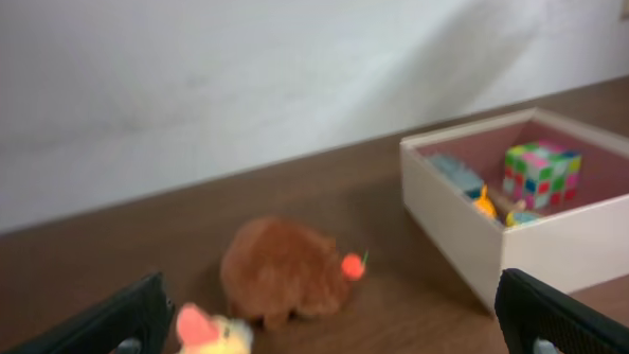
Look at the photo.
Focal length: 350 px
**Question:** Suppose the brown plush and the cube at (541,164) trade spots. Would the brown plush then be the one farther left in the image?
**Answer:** No.

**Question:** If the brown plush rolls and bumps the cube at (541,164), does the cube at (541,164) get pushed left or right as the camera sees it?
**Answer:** Right.

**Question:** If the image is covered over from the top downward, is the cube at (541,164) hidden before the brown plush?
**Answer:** Yes.

